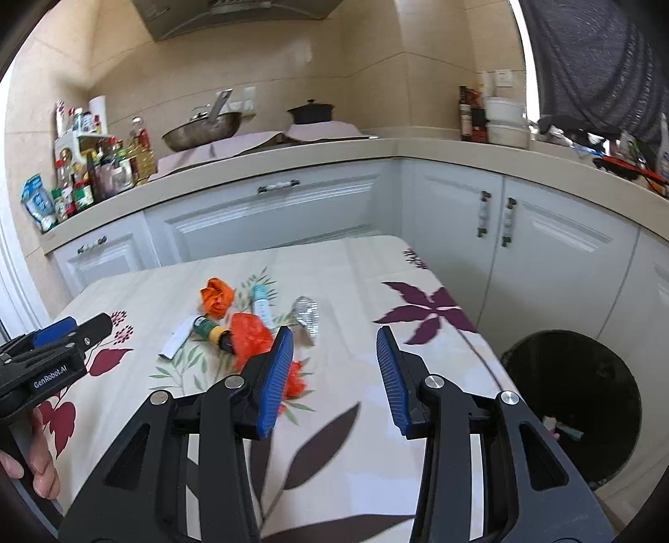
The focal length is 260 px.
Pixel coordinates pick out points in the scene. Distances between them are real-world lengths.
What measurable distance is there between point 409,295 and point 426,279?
4.5 cm

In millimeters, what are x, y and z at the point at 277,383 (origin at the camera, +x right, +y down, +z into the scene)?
(-22, 42, 88)

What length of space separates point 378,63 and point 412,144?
0.515 m

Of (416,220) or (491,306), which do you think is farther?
(416,220)

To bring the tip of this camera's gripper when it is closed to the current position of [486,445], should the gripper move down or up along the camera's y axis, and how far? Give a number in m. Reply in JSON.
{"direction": "down", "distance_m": 0.020}

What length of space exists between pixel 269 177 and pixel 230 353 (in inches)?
21.17

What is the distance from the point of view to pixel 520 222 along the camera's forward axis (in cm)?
46.1

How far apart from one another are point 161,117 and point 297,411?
1.295 metres

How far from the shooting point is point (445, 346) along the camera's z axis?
0.747 feet

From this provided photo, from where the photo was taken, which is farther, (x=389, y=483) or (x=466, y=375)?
(x=466, y=375)

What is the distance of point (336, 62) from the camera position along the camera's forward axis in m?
1.017

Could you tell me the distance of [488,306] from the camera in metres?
0.619

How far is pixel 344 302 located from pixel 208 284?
18.0cm

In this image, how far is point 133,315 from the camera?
315 mm

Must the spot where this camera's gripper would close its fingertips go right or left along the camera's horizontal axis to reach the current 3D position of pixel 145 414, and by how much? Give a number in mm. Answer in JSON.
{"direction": "left", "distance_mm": 59}

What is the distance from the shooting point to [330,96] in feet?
3.587

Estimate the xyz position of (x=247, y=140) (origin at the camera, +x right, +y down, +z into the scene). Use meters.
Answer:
(-0.259, -0.379, 0.663)

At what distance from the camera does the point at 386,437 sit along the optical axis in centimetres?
15.7

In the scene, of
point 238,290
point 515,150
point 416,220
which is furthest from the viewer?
point 416,220

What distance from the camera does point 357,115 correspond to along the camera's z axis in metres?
1.117

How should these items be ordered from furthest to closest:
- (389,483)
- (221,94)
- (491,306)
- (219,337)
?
(491,306), (221,94), (219,337), (389,483)

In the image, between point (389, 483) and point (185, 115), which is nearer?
point (389, 483)

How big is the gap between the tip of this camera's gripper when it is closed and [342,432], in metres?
0.093

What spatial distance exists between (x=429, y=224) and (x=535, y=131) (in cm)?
65.4

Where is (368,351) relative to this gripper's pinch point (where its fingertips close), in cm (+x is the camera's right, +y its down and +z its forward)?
(3.0, 4.2, 10.8)

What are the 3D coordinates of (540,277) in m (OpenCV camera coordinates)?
(0.456, 0.018, 0.444)

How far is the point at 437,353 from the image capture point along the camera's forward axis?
0.223 meters
